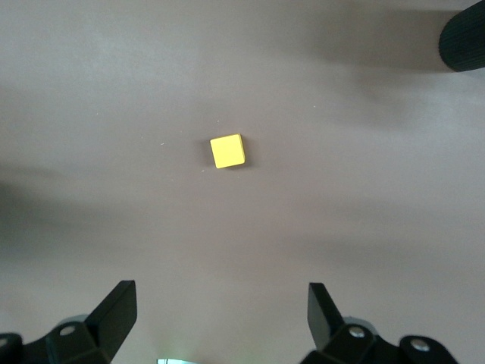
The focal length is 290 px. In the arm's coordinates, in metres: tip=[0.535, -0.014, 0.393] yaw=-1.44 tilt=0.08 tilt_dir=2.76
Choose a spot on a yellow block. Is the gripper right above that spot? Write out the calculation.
Yellow block: at (228, 150)
Going straight down, the gripper lands at: (244, 175)
Gap right in the image ≈ -0.025 m
Gap up in the image ≈ 0.052 m
Image right, in the arm's axes = (cos(yaw), sin(yaw)) = (cos(-1.44), sin(-1.44)) = (0.130, -0.991)
Image up, in the arm's axes = (-sin(yaw), cos(yaw)) = (0.991, 0.130)
Move = gap right × image right + gap up × image up = -0.025 × (0.130, -0.991) + 0.052 × (0.991, 0.130) = (0.048, 0.032) m
Goal = tip + move = (0.535, -0.014) + (0.048, 0.032) = (0.583, 0.018) m
Length of the move = √(0.048² + 0.032²) = 0.058 m
Lined up (within 0.02 m)? 0.058 ≥ 0.02, so no
